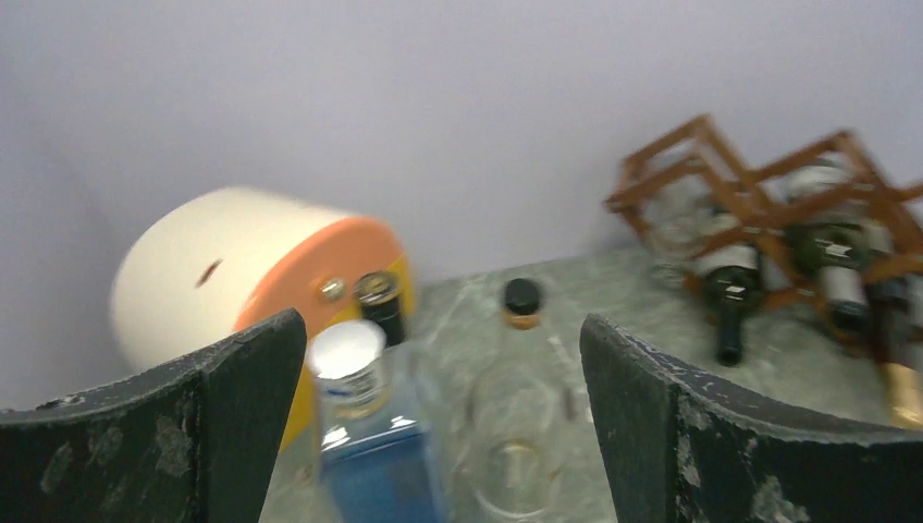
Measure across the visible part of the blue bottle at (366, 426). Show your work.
Physical span: about 4.7 cm
Edge pixels: (322, 434), (424, 417)
Span in pixels = sqrt((424 - 322)^2 + (434 - 417)^2) = 103 px
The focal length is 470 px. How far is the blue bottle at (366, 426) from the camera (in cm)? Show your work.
Distance = focal length * physical span / span in pixels = 470 * 4.7 / 103 = 21.4 cm
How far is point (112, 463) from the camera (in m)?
0.066
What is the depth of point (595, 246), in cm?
76.4
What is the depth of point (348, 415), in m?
0.207
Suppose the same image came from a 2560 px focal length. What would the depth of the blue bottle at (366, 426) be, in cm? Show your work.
Distance = focal length * physical span / span in pixels = 2560 * 4.7 / 103 = 116.8 cm
